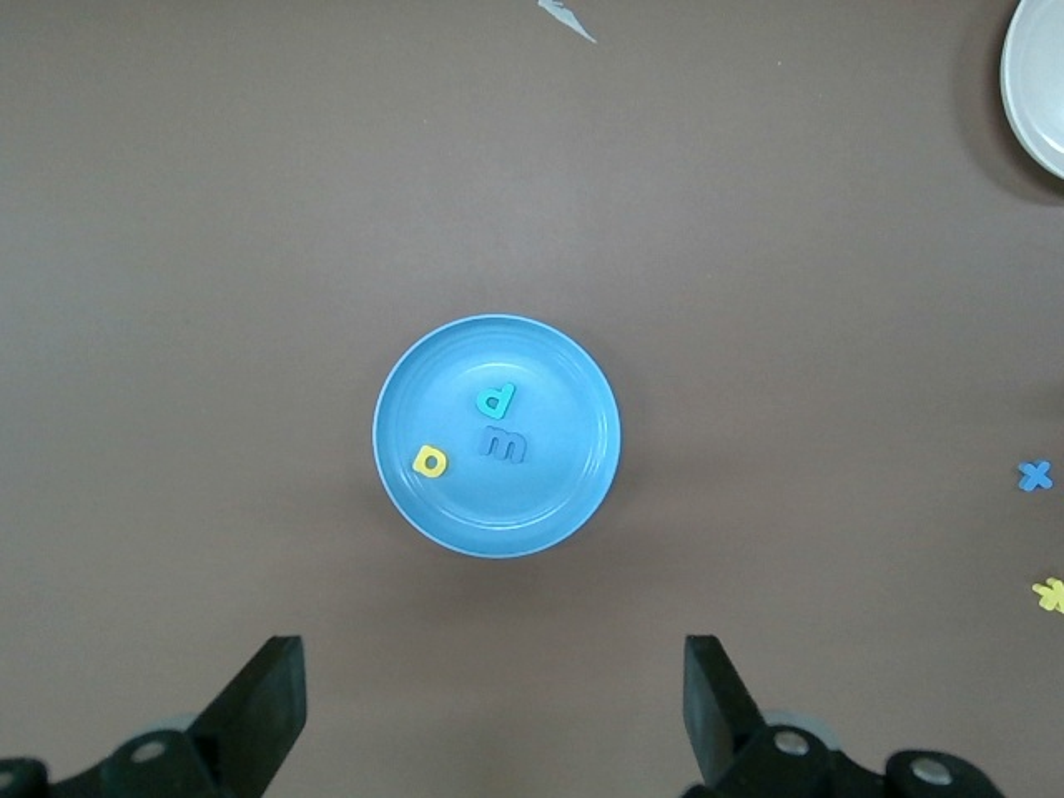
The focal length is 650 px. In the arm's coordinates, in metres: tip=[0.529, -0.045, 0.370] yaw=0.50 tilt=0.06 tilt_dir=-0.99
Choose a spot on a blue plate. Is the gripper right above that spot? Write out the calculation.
Blue plate: at (496, 423)
Going straight down, the gripper lands at: (522, 415)
Offset right in the image ≈ -0.022 m
Offset up in the image ≈ -0.006 m
Image right, in the arm's axes = (cos(yaw), sin(yaw)) = (cos(0.50), sin(0.50)) = (0.878, 0.479)
Image up, in the arm's axes = (-sin(yaw), cos(yaw)) = (-0.479, 0.878)
Move = offset right * image right + offset up * image up = -0.022 * (0.878, 0.479) + (-0.006) * (-0.479, 0.878) = (-0.016, -0.016) m
Target = tip + move = (0.529, -0.045) + (-0.016, -0.016) = (0.513, -0.061) m
Length of the move = sqrt((-0.016)^2 + (-0.016)^2) = 0.023 m
Lined up (within 0.02 m)? 0.023 >= 0.02, so no
